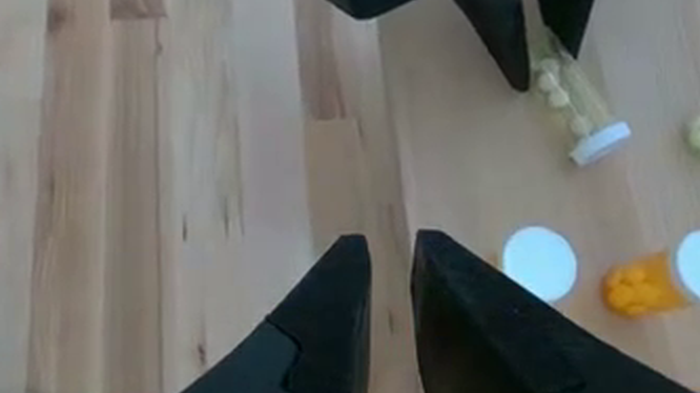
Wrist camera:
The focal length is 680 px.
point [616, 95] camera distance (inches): 13
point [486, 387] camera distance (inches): 3
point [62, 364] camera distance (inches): 16
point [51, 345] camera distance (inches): 16
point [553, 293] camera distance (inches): 9
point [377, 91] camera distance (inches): 19
